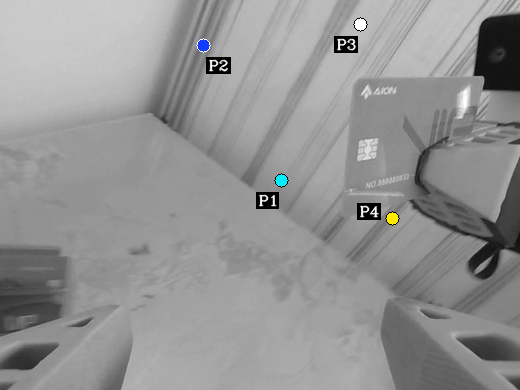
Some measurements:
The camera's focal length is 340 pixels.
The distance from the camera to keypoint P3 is 24.5 inches.
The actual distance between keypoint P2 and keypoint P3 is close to 13.2 inches.
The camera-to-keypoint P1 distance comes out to 30.8 inches.
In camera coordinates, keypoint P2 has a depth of 29.5 inches.
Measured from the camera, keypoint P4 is 27.8 inches away.
